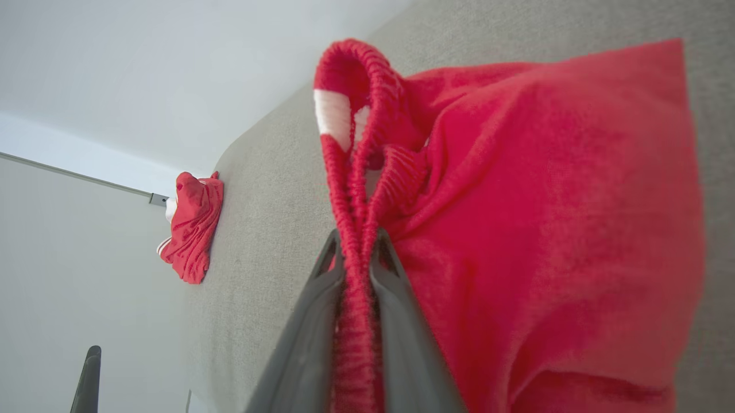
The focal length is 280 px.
What's the camera's distance to the spot at pixel (242, 318)? Answer in cm. Just the number.
34.3
What's the z-distance of the spot at pixel (286, 266) from the camera? Answer in cm. Just the number.
29.5
From the camera, how far is the spot at pixel (302, 32)? Answer in cm. Just the number.
51.3
which is deeper the spot at pixel (178, 246) or the spot at pixel (646, 26)
spot at pixel (178, 246)
Is it the case that the spot at pixel (437, 24) lies farther from the camera than the spot at pixel (358, 24)?
no
